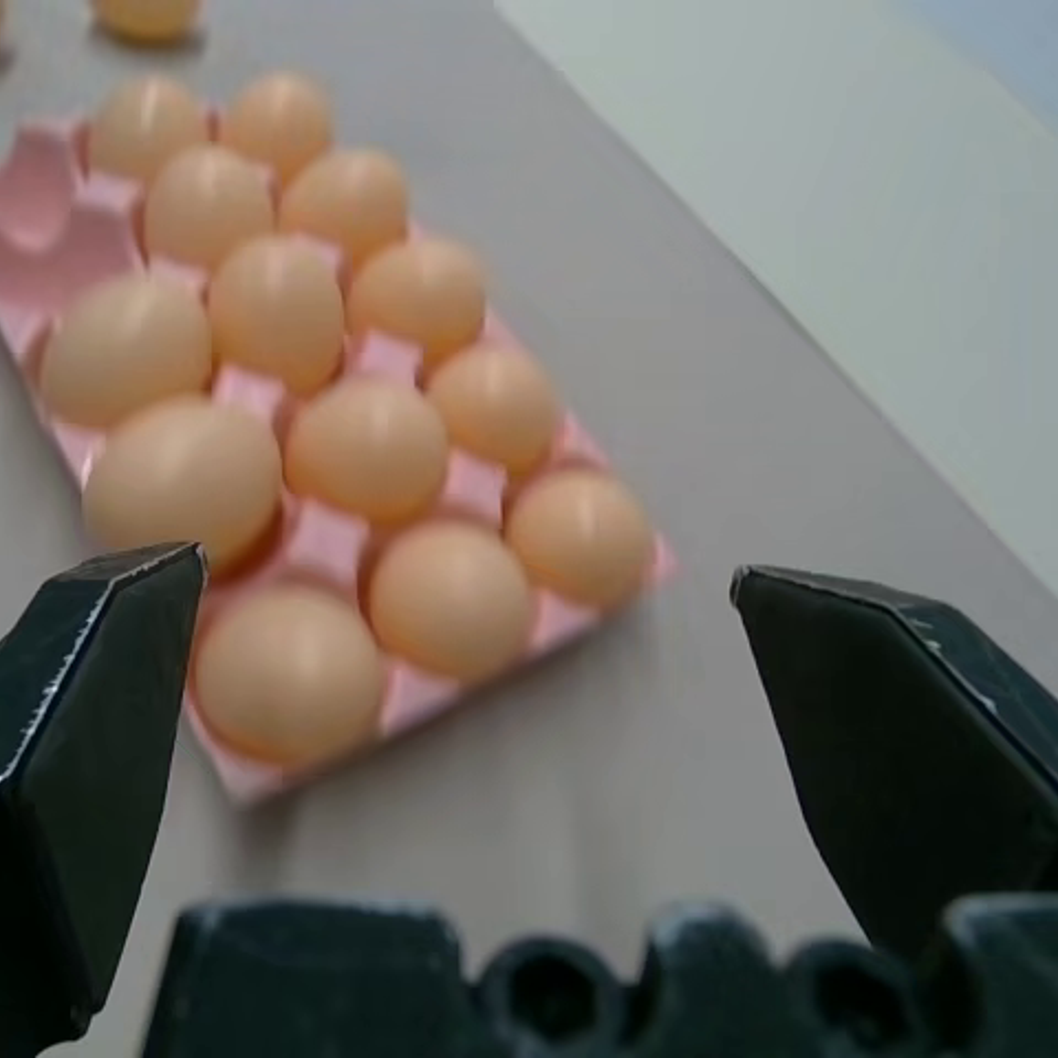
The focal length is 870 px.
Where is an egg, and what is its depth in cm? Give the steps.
Location: (287, 666)
Endpoints: (288, 587), (288, 765)
Apparent size = 765 - 587 = 178 px
True size ≈ 3.9 cm
Distance from the camera = focal length × true size / apparent size = 870 × 3.9 / 178 = 19.1 cm
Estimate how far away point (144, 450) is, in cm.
19.7
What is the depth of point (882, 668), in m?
0.075
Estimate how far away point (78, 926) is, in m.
0.063
